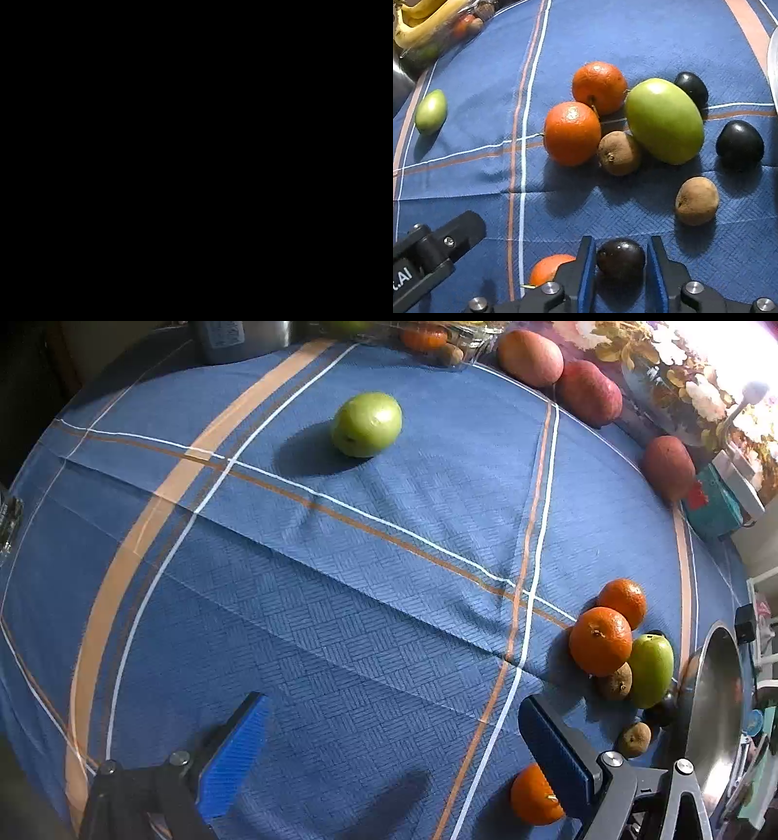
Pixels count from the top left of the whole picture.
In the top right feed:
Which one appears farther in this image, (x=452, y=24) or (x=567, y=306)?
(x=452, y=24)

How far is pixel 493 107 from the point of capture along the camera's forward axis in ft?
0.698

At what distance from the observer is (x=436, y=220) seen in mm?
193

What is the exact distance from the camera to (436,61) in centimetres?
31.4

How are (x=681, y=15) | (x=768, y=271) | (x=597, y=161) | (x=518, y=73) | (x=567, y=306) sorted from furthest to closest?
1. (x=518, y=73)
2. (x=681, y=15)
3. (x=597, y=161)
4. (x=768, y=271)
5. (x=567, y=306)

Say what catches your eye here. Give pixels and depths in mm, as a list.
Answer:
- large green fruit (664, 120): 116 mm
- dark plum (620, 258): 113 mm

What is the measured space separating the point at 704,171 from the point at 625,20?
15.8cm

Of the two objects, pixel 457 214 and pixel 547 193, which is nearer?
pixel 547 193

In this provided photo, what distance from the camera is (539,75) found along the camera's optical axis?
0.206 m

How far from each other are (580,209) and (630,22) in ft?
0.561

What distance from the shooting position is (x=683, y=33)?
0.172 metres

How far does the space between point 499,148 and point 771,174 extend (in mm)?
202

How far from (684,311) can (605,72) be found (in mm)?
135

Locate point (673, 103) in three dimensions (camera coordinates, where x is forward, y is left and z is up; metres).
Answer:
(0.116, -0.045, 0.028)

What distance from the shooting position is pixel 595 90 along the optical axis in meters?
0.147

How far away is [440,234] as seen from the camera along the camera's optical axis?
0.100 meters

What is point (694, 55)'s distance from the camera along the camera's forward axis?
16.1cm

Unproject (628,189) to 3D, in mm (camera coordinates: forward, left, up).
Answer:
(143, -26, -20)
